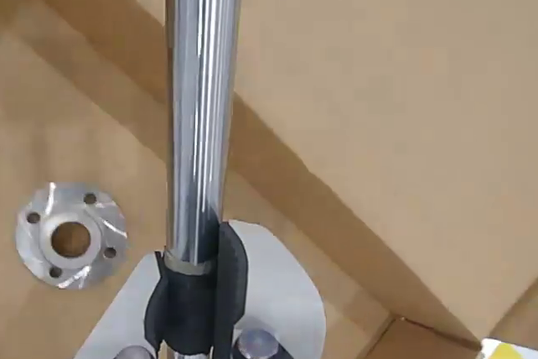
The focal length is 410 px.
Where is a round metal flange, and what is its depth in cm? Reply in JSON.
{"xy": [72, 227], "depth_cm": 21.9}
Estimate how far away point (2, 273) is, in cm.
21.8
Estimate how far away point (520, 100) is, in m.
0.180
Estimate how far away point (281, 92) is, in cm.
16.1
